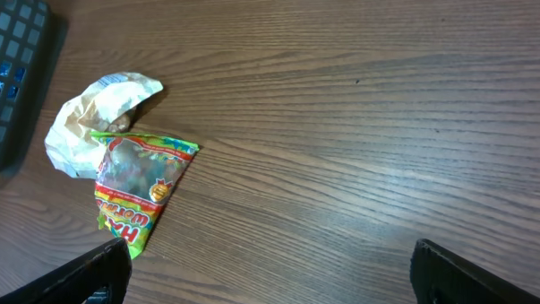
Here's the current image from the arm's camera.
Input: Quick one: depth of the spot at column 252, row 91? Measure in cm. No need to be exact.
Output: 36cm
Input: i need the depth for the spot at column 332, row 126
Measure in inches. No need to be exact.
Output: 12in
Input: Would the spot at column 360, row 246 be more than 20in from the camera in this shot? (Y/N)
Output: N
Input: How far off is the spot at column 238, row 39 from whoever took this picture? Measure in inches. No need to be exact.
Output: 15in
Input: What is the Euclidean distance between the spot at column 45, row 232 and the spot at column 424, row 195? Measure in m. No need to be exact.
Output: 0.56m
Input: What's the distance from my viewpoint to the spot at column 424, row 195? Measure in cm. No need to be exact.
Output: 26cm
